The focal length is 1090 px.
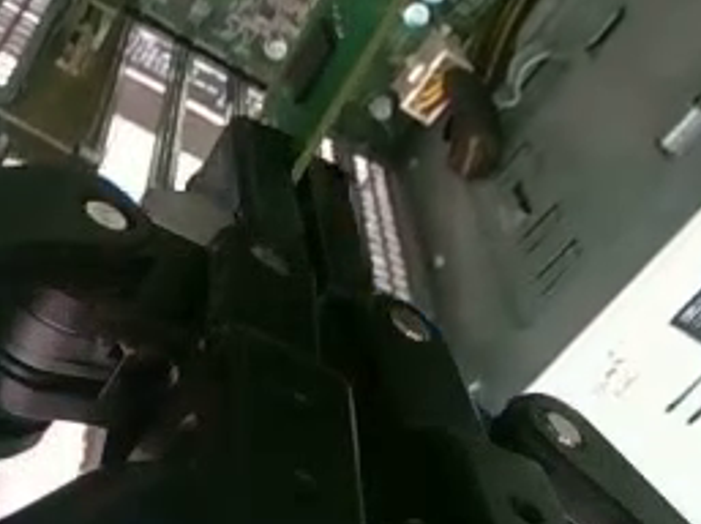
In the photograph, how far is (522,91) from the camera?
0.32 metres

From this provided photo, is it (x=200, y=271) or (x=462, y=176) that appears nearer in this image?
(x=200, y=271)

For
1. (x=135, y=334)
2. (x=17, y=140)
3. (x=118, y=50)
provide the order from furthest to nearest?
(x=118, y=50) > (x=17, y=140) > (x=135, y=334)

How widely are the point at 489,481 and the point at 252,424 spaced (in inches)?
0.96

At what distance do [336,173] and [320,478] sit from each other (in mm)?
80

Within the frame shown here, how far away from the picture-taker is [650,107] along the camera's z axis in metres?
0.27

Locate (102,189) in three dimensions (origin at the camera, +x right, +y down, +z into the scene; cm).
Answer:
(-2.8, -0.8, 11.9)

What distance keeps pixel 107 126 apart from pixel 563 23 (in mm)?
138

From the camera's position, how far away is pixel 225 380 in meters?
0.09

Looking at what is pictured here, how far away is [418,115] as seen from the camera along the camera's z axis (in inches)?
13.69

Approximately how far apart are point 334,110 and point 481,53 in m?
0.19

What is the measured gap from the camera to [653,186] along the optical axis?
0.25 metres

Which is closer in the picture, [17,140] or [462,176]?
[17,140]

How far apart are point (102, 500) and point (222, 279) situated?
0.04 metres

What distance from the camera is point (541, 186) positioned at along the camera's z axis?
0.29 metres

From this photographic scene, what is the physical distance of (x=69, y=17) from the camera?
298 mm

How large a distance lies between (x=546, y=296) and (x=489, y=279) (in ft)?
0.09

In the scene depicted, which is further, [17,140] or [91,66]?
[91,66]

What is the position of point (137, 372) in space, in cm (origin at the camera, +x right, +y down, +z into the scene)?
(-2.3, 1.2, 11.7)

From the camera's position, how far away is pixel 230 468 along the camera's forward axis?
0.08 m

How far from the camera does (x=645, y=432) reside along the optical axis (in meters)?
0.26

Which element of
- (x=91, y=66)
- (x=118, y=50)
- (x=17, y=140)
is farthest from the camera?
(x=118, y=50)

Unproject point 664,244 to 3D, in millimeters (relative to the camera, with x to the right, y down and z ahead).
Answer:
(64, -4, 235)
